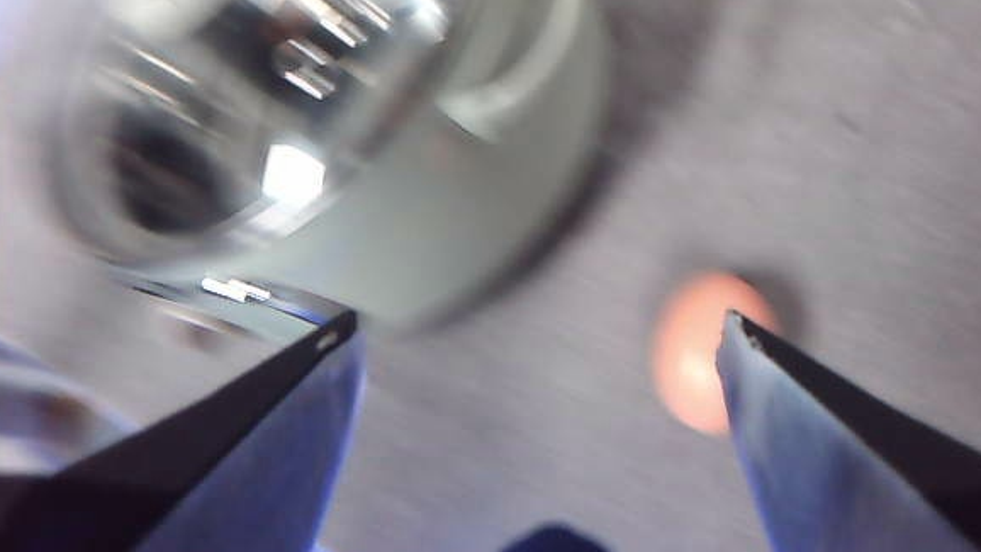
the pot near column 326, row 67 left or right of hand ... left
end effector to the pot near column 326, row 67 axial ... 29 centimeters
